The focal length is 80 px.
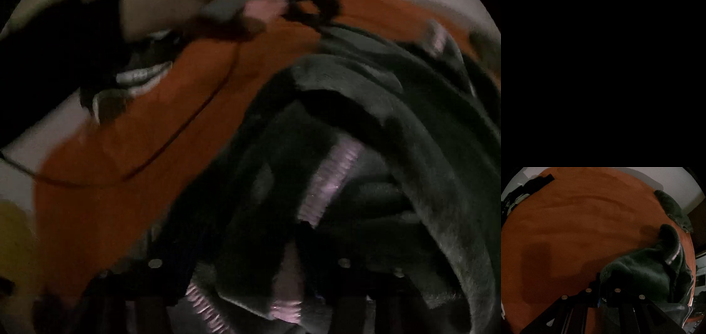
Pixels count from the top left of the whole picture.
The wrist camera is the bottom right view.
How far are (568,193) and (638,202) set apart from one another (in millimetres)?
236

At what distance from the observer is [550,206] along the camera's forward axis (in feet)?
0.484

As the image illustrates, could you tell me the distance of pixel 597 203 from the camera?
0.590ft

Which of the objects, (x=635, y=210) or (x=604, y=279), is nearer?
(x=604, y=279)

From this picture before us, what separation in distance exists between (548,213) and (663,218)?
423mm

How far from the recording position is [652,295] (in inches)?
5.37

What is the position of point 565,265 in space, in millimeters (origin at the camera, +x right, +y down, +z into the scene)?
(-74, 25, 141)

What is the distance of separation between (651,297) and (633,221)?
20.2 centimetres

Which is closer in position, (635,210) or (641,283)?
(641,283)

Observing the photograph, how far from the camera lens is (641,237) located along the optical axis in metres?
0.191

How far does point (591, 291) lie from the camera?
0.088m

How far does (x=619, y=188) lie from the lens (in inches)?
8.46

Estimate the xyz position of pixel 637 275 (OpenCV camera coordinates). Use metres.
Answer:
(0.072, 0.046, 0.147)

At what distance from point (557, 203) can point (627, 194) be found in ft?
0.769

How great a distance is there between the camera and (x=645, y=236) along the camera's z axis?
0.195 meters

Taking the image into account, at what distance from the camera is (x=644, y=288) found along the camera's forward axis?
14.0 centimetres

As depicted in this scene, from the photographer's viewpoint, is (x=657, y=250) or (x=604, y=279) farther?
(x=657, y=250)
